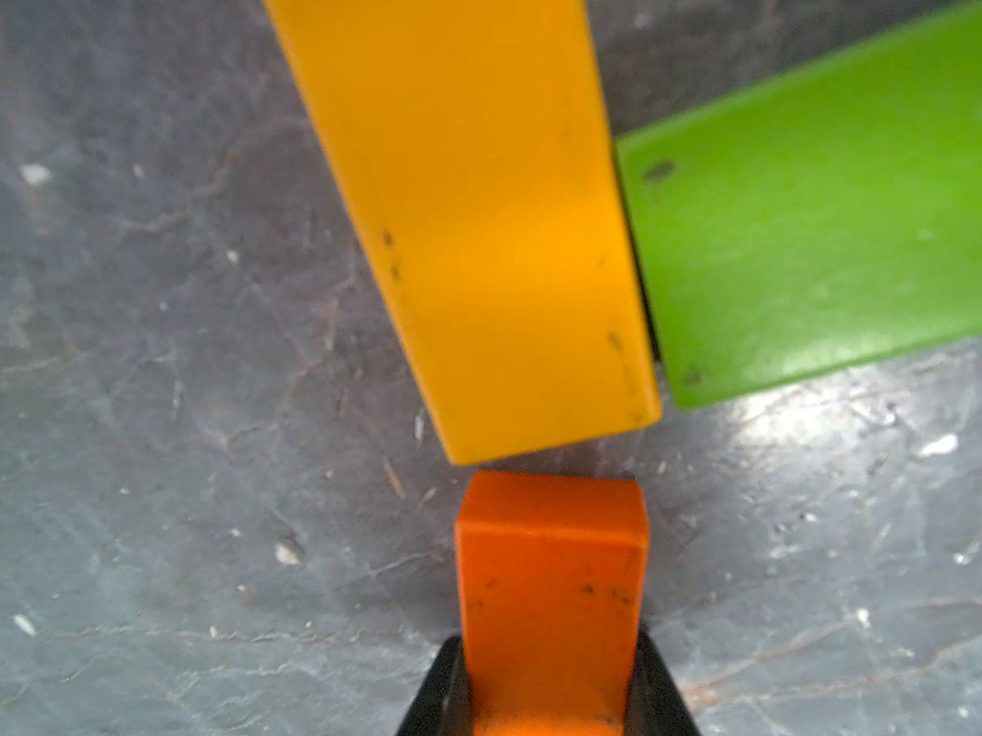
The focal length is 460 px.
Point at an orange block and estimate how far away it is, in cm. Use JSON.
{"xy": [551, 537], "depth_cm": 7.0}
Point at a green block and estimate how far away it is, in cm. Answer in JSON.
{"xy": [957, 182], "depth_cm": 4.4}
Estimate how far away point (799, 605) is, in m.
0.086
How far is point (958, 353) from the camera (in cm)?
6.5
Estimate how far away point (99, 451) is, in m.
0.087
